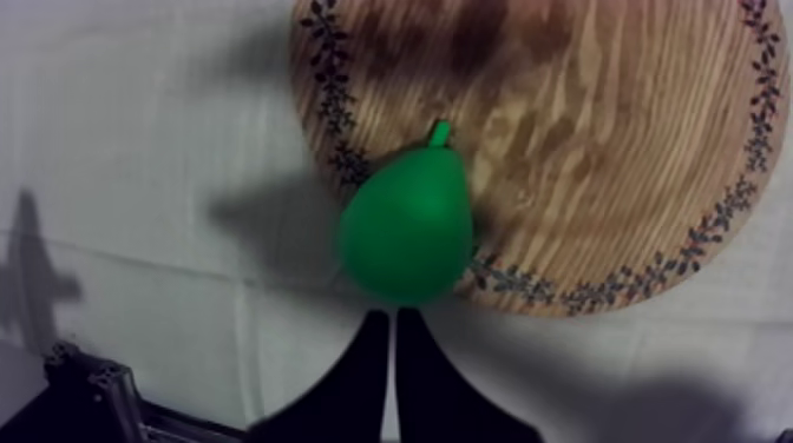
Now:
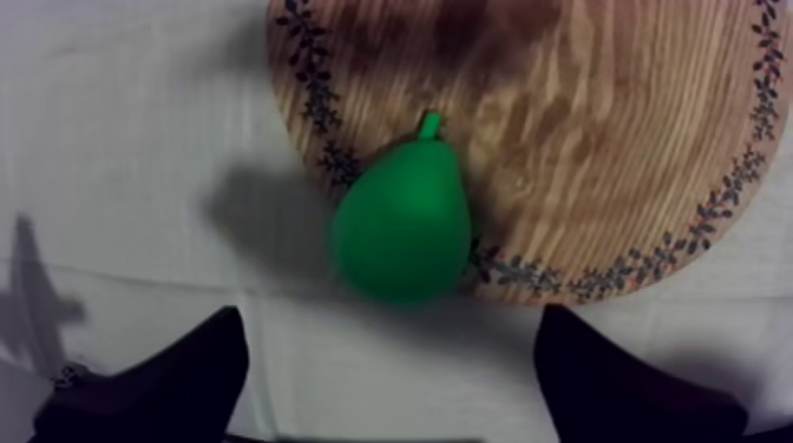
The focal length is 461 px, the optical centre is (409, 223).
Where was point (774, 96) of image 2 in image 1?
[769, 130]
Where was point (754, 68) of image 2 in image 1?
[751, 103]
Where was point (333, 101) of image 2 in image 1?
[349, 104]
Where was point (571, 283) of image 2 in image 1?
[564, 295]
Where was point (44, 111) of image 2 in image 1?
[60, 88]
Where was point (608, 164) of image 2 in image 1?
[606, 184]
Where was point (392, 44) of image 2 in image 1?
[410, 54]
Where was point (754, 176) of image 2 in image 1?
[745, 204]
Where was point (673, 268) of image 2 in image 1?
[662, 287]
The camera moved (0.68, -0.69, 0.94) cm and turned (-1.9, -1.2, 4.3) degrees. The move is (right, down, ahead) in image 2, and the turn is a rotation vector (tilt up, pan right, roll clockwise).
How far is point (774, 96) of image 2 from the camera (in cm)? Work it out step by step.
Same point in image 1: (769, 130)
Lens distortion: too large to triangulate
Depth ≈ 20.3 cm
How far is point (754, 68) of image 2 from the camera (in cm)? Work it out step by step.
Same point in image 1: (751, 103)
Lens distortion: too large to triangulate
Depth ≈ 20.2 cm
